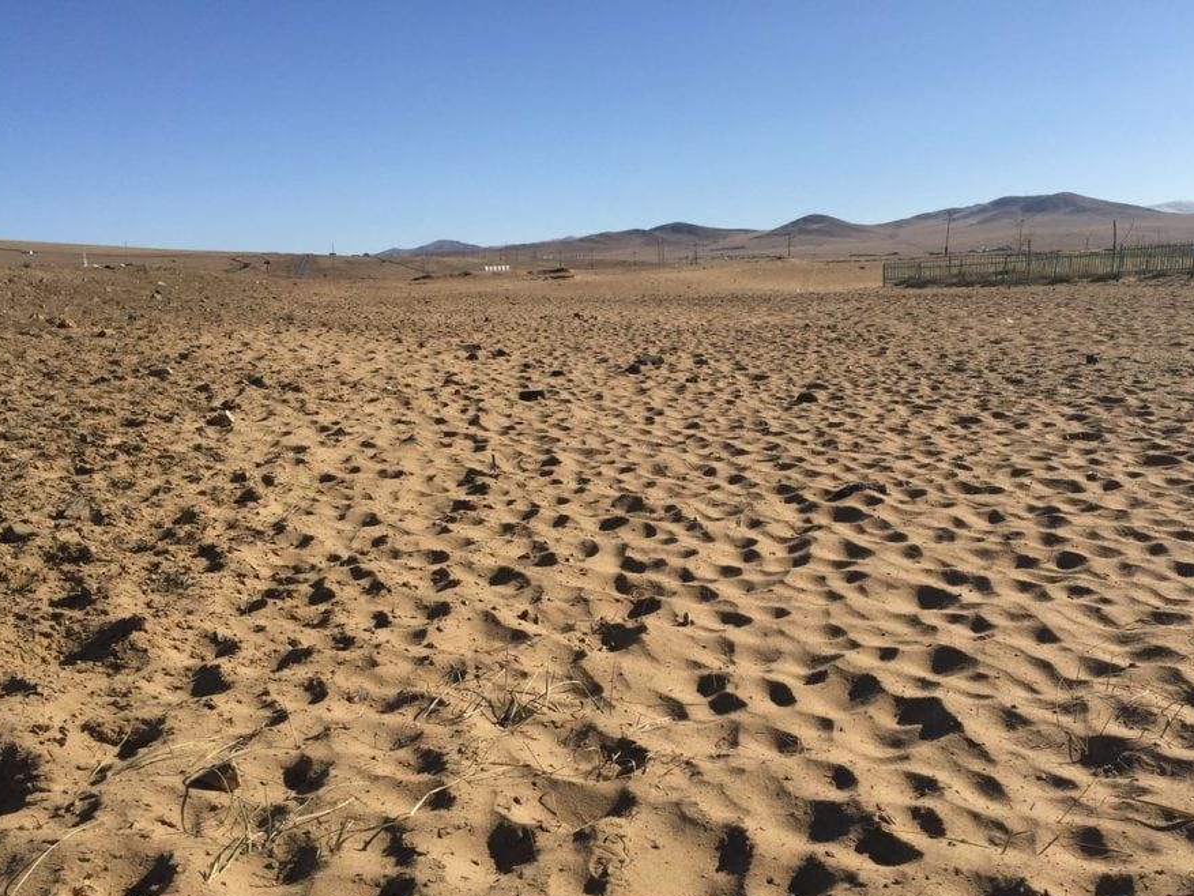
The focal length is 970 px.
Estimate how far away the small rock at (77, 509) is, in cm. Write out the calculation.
Opposite edges: (55, 513), (106, 519)
Physical span ≈ 21.7 cm
Apparent span = √((106 - 55)² + (519 - 513)²) = 51 px
Depth = focal length · physical span / apparent span = 970 · 21.7 / 51 = 412.7 cm
